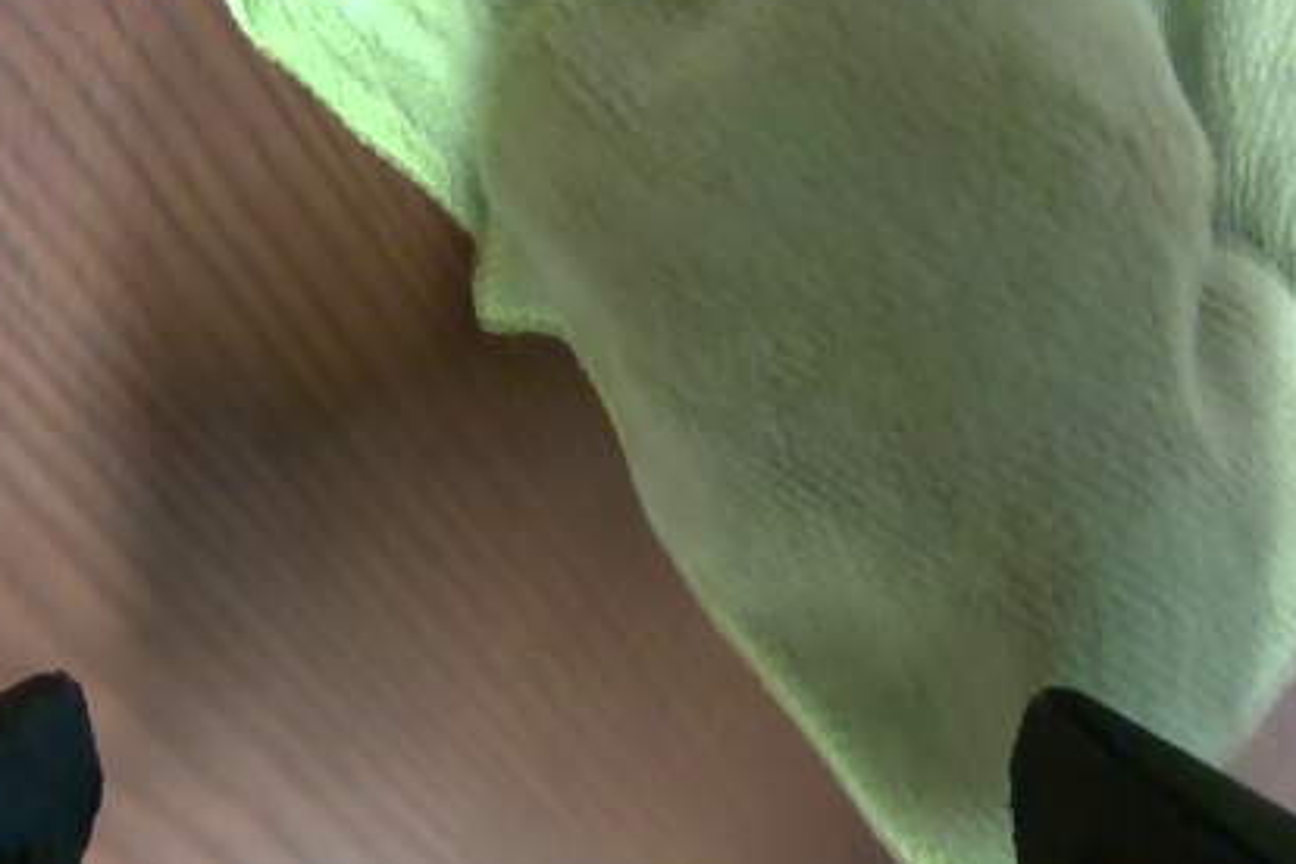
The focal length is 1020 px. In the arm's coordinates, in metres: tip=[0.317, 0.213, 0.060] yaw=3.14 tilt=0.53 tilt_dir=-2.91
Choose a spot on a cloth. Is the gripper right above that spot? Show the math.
Cloth: at (887, 114)
Spot straight below the gripper: (308, 493)
Error right in the image: about 0.049 m
Error up in the image: about 0.057 m
Image right, in the arm's axes = (cos(yaw), sin(yaw)) = (cos(3.14), sin(3.14)) = (-1.000, 0.002)
Image up, in the arm's axes = (-sin(yaw), cos(yaw)) = (-0.002, -1.000)
Move = error right * image right + error up * image up = 0.049 * (-1.000, 0.002) + 0.057 * (-0.002, -1.000) = (-0.049, -0.057) m
Target = tip + move = (0.317, 0.213) + (-0.049, -0.057) = (0.268, 0.156) m
Distance to move = sqrt((-0.049)^2 + (-0.057)^2) = 0.075 m
Lined up (within 0.02 m)? 0.075 >= 0.02, so no
